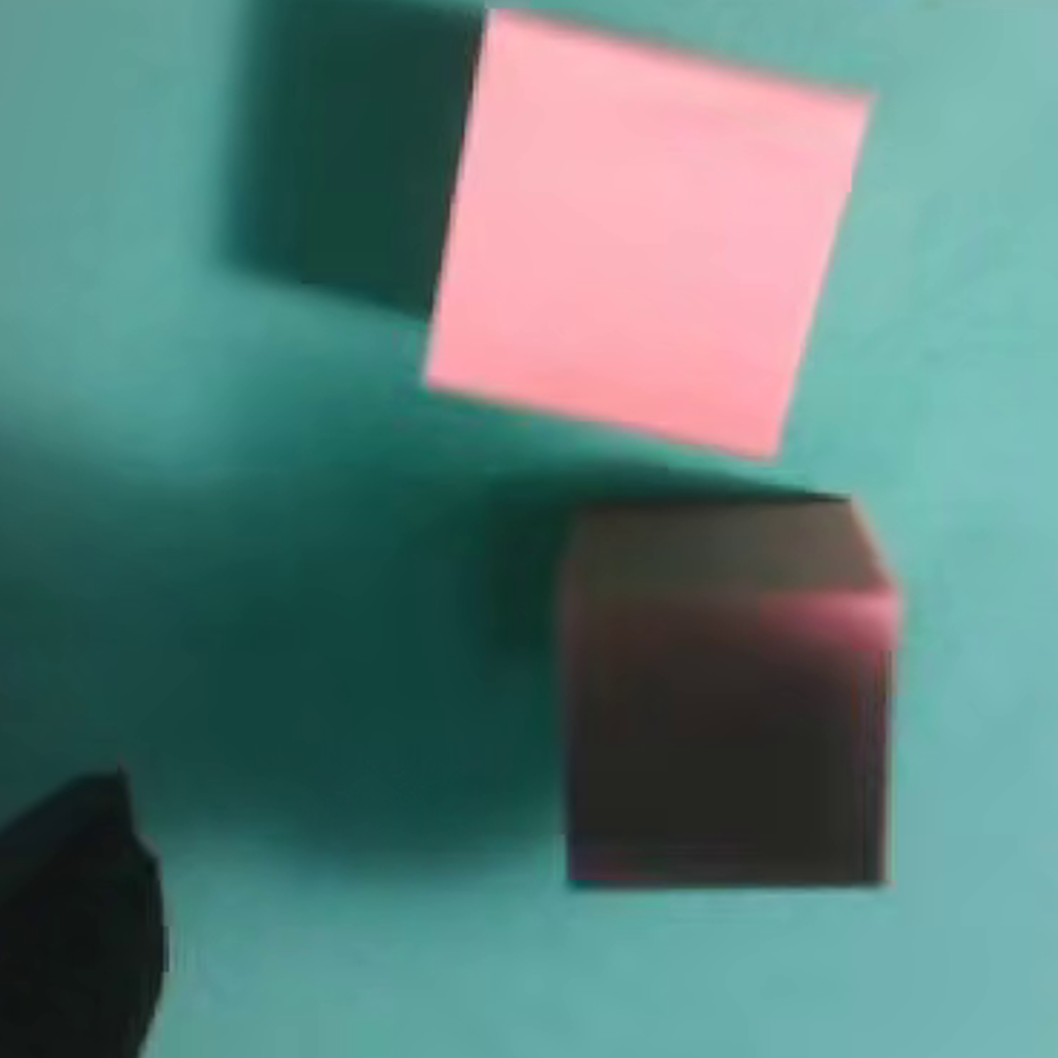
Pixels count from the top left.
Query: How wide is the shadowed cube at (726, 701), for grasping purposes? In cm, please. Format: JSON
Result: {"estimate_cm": 2.9}
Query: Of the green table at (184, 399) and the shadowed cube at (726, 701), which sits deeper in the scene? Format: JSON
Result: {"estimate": "green table"}
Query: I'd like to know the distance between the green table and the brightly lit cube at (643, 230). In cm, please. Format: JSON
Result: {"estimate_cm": 6.0}
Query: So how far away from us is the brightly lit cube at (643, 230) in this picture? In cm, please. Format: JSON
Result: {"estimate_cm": 11.0}
